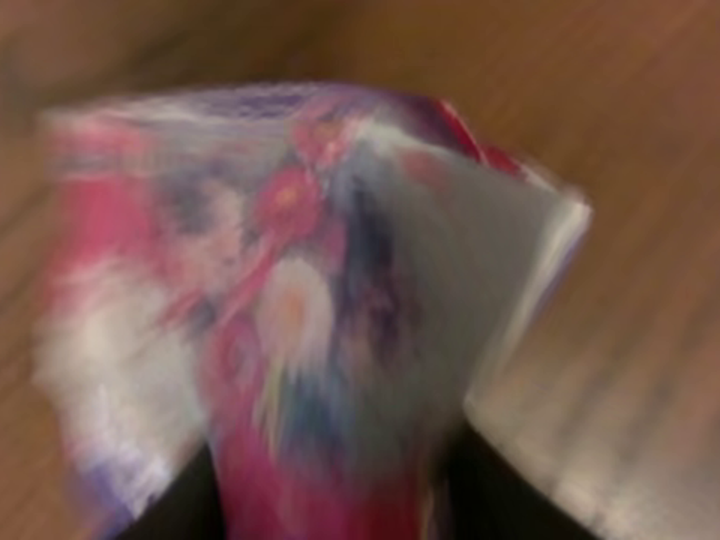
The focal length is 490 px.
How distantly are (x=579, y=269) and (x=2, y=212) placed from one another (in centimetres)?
21.7

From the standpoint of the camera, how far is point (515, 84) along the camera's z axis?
6.69 inches

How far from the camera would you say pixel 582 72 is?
0.555ft

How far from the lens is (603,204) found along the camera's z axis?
0.174 m

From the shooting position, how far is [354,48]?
0.556ft

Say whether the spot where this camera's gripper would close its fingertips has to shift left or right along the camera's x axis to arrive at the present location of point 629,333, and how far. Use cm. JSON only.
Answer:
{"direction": "right", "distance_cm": 10.2}

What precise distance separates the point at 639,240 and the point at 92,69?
0.206 metres

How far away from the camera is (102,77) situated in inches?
6.78

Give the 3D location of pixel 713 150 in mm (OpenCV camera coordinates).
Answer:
(119, -40, 171)

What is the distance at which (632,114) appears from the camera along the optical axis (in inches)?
6.71

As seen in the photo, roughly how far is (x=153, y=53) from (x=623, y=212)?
0.176 m

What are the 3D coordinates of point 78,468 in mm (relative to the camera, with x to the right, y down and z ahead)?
(-114, 80, 188)

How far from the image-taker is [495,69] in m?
0.169

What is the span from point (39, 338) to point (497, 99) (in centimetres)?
19.4

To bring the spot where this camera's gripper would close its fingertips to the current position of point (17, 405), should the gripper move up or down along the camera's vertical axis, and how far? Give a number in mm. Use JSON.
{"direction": "down", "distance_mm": 20}

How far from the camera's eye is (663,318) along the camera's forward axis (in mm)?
177

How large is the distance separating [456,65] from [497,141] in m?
0.030

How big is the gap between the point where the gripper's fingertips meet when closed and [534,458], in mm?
119

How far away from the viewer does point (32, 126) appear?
0.174 m

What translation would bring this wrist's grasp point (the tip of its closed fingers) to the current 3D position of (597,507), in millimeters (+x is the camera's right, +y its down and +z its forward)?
(94, 54, 91)

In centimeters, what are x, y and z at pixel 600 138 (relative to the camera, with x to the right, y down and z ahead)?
(8.2, -4.5, 17.1)

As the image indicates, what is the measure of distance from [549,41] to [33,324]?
217mm
